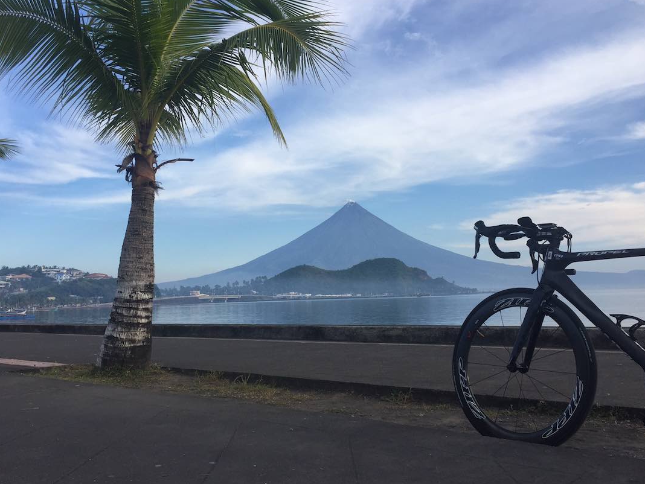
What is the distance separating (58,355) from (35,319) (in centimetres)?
6795

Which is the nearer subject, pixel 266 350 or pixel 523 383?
pixel 523 383

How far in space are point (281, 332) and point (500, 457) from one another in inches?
304

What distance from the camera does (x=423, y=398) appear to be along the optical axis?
472 centimetres

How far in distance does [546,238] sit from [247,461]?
2215 mm

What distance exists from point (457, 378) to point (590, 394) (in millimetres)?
834

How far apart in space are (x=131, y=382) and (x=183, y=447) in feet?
10.2

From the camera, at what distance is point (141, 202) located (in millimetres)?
6582

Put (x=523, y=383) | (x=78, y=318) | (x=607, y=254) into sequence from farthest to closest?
(x=78, y=318) → (x=523, y=383) → (x=607, y=254)

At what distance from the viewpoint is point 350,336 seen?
31.2 feet

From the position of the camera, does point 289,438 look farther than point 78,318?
No

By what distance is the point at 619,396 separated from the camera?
4.25m

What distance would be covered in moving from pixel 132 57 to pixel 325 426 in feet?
17.5

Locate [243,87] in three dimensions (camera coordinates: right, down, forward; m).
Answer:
(-1.13, -2.20, 7.46)

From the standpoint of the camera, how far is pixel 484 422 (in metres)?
3.28

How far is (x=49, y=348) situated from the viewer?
31.0 ft

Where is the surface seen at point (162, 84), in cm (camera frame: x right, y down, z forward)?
(-206, -203, 677)

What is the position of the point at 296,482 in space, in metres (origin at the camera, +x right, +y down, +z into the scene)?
(-0.13, 1.16, 2.55)

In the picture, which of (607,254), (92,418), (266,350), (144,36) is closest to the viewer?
(607,254)

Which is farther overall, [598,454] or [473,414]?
[473,414]

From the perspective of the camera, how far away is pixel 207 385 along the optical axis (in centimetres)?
561

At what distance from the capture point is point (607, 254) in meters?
3.13

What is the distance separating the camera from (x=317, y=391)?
5.32 m
